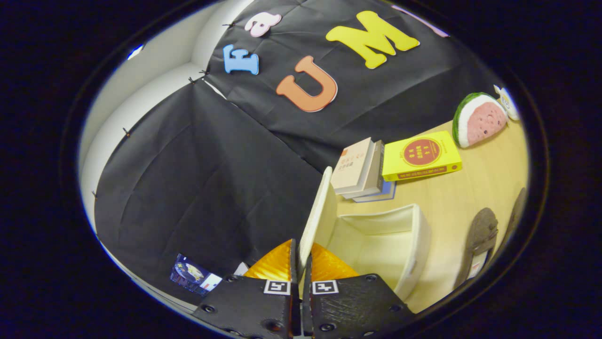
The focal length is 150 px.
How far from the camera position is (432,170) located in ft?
1.133

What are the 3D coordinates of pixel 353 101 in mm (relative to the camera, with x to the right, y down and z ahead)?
(248, -417, 679)

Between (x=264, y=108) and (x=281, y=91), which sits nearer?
(x=281, y=91)

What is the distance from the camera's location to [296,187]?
3.414 feet

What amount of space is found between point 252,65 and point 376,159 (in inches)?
38.70

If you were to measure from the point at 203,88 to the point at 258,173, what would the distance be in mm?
1008

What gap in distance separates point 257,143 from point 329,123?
0.502m

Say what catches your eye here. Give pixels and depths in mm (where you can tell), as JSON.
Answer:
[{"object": "cream storage box", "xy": [404, 235]}, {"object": "watermelon-slice plush", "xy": [477, 120]}, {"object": "yellow book", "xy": [421, 155], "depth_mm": 388}, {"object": "pale wooden table", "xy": [451, 197]}]

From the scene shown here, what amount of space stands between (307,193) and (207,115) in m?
0.993

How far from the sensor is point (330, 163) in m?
1.064

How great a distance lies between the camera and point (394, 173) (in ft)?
1.409

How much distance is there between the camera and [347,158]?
665 millimetres

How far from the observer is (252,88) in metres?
0.851

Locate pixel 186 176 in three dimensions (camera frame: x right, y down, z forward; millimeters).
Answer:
(-749, 30, 730)

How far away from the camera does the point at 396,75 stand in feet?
1.493

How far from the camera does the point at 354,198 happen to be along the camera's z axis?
57.0 centimetres

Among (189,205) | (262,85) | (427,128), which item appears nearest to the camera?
(427,128)

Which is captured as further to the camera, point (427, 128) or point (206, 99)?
point (206, 99)
